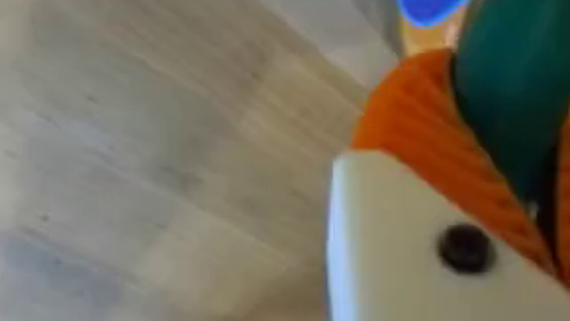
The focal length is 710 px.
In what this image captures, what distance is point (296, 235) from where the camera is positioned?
0.351m

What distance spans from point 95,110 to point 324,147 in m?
0.105

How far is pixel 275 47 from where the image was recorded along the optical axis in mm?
301

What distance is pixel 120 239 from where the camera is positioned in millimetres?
322

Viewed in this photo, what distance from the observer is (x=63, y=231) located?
310 mm

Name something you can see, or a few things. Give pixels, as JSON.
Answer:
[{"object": "vegetable", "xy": [523, 51]}]

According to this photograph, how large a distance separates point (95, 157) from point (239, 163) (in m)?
0.063

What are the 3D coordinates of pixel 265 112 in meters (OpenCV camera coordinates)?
(-0.008, -0.021, 0.314)

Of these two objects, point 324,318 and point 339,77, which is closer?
point 339,77

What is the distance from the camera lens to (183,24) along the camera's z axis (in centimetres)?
28.4

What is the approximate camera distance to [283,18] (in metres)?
0.296

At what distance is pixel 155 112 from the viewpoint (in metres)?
0.298

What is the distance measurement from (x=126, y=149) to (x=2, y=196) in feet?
0.169

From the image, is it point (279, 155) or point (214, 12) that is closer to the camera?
point (214, 12)

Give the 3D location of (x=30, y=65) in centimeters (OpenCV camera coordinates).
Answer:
(-9.7, -3.6, 27.4)

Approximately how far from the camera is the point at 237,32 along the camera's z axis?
293mm

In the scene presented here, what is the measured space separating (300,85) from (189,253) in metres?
0.094
